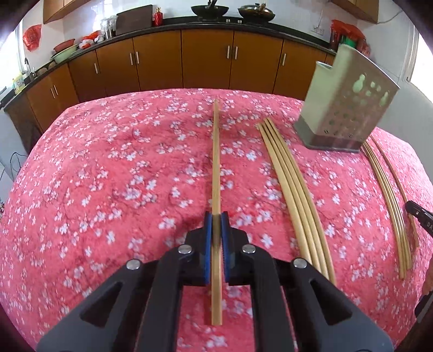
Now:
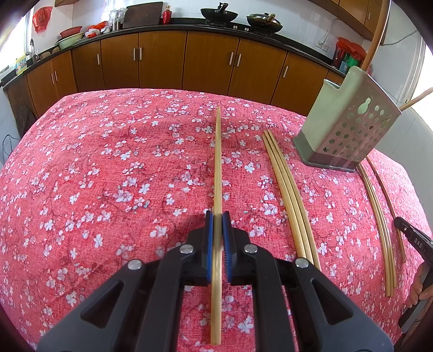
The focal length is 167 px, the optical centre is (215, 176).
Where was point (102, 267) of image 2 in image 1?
[116, 261]
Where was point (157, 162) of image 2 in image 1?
[162, 159]
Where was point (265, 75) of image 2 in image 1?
[264, 65]
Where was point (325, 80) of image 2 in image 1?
[317, 62]
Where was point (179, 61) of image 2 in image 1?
[177, 60]
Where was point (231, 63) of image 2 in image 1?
[229, 57]
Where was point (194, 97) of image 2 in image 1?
[193, 94]
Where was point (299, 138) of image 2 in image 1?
[300, 122]
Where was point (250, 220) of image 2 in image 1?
[255, 205]
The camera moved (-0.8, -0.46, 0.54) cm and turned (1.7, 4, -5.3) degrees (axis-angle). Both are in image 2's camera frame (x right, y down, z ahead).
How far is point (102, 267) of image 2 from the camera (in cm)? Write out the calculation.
Same point in image 1: (116, 261)
Lens distortion: too large to triangulate
Depth ≈ 8.7 cm
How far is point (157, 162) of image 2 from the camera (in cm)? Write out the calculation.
Same point in image 1: (162, 159)
Lens distortion: small
Without the rotation = (162, 159) rotated by (-1.7, -4, 5.3) degrees = (151, 158)
Parallax in x = 151 - 157 = -6 px, too small to triangulate
Depth ≈ 15.5 cm
